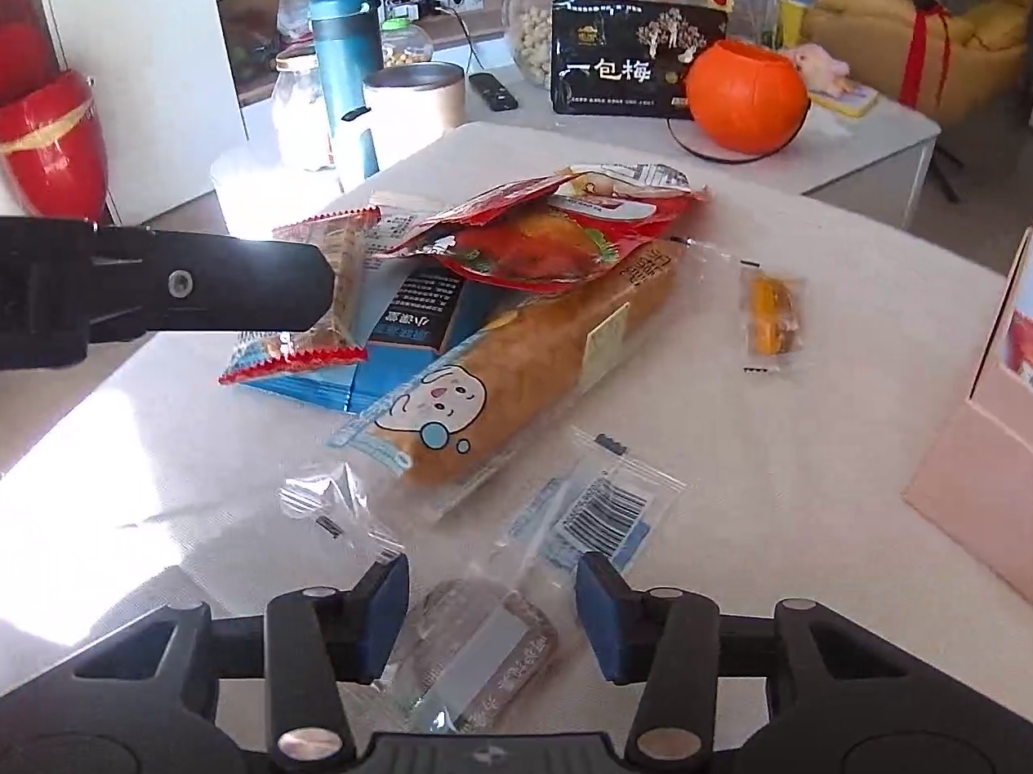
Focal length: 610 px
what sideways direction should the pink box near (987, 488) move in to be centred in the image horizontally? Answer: left
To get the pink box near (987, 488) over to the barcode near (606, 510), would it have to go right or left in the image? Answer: left
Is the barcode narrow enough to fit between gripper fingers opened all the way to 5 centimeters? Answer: Yes.
